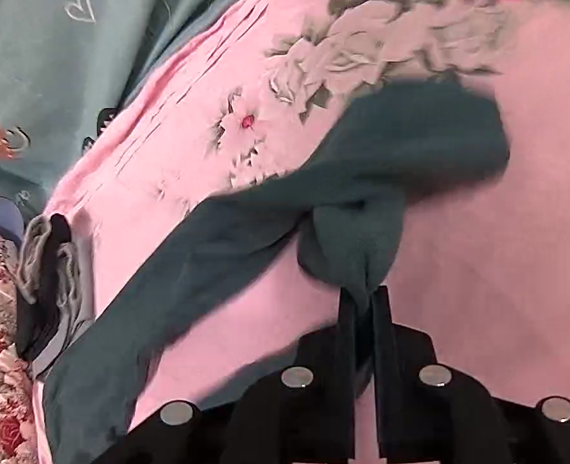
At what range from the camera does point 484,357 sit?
0.149 metres

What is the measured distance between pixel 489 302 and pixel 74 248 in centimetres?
52.0

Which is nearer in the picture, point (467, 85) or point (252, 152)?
point (467, 85)

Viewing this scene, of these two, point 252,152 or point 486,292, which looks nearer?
point 486,292

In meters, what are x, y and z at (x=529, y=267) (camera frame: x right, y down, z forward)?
(0.105, 0.017, 0.148)

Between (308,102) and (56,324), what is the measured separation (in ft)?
1.524

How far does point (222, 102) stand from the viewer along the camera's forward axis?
0.372m

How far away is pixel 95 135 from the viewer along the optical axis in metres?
0.565

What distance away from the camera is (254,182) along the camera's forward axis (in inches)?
11.81

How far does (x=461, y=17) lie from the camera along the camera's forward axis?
8.55 inches

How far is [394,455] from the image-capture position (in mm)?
63

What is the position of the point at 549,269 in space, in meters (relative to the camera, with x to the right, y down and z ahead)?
(0.111, 0.019, 0.141)

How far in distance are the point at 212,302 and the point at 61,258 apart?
338 millimetres

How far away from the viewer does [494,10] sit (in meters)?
0.202

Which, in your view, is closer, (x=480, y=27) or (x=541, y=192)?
(x=541, y=192)

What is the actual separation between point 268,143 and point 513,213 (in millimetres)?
197

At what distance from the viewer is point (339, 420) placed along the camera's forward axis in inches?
2.70
